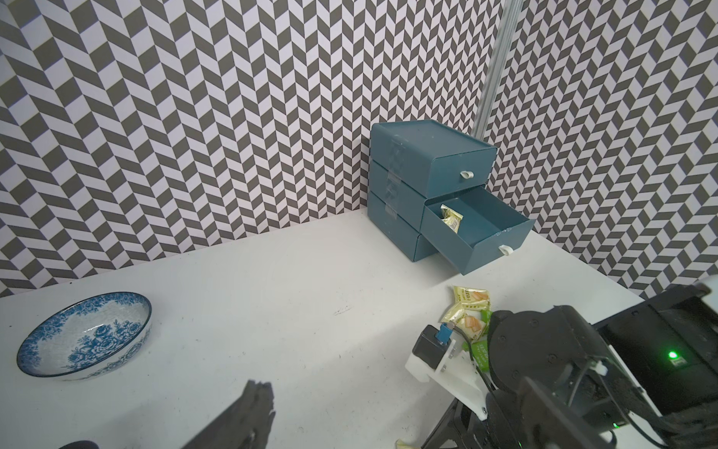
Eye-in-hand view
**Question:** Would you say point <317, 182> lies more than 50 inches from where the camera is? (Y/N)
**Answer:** N

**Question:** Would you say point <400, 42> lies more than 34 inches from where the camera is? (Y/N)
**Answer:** N

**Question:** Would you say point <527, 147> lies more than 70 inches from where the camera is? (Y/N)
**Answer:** N

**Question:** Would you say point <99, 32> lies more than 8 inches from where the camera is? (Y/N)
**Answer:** Y

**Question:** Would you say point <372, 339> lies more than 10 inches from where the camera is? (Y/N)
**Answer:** Y

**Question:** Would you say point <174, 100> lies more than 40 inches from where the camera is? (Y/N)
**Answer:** N

